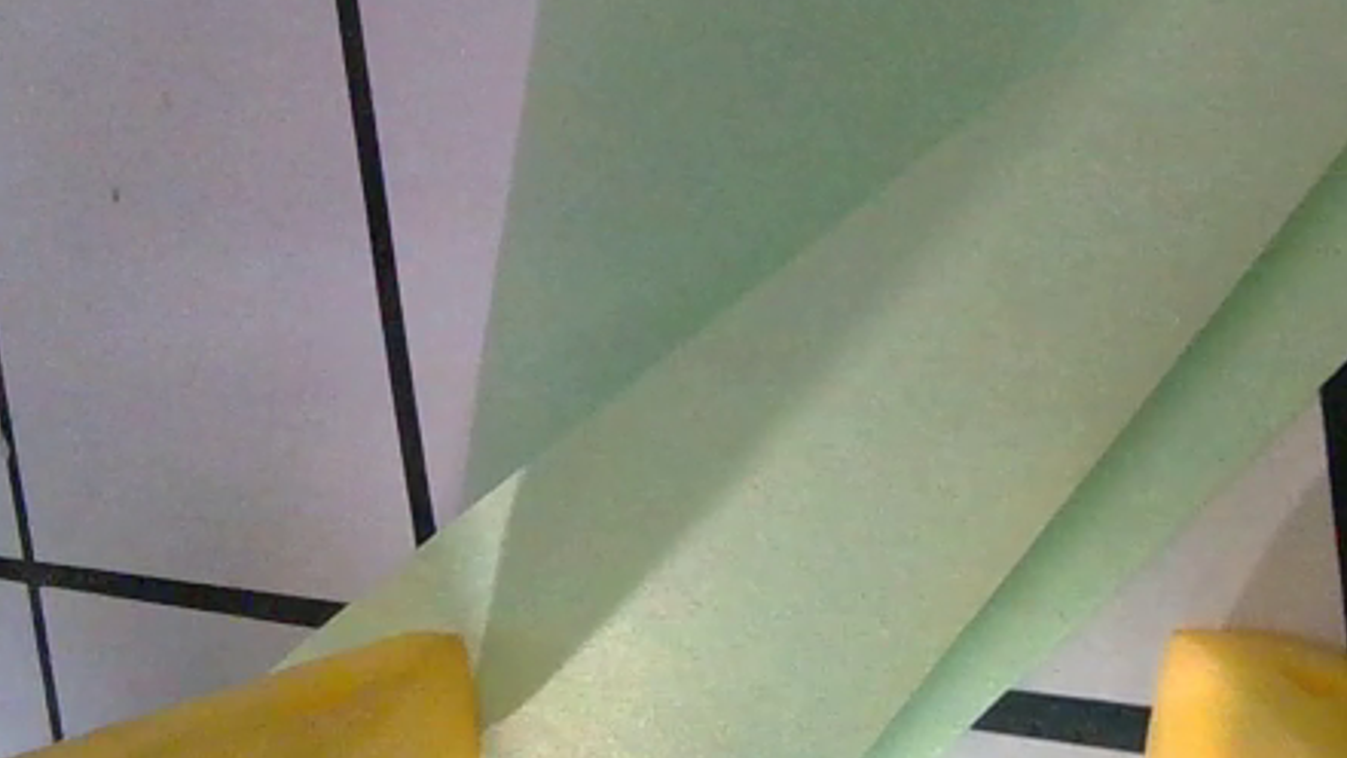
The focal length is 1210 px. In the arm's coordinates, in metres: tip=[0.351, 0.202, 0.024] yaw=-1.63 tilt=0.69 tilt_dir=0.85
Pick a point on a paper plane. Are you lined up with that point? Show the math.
Paper plane: pixel (975, 386)
Going straight down, the gripper lands at: (836, 677)
Gap right in the picture ≈ 0.013 m
Gap up in the picture ≈ 0.024 m
Picture right, in the arm's axes = (cos(yaw), sin(yaw)) = (cos(-1.63), sin(-1.63)) = (-0.059, -0.998)
Picture up, in the arm's axes = (-sin(yaw), cos(yaw)) = (0.998, -0.059)
Move = gap right * picture right + gap up * picture up = 0.013 * (-0.059, -0.998) + 0.024 * (0.998, -0.059) = (0.023, -0.014) m
Target = tip + move = (0.351, 0.202) + (0.023, -0.014) = (0.374, 0.188) m
Length of the move = sqrt(0.023^2 + (-0.014)^2) = 0.027 m
Lined up (within 0.02 m)? 0.027 >= 0.02, so no
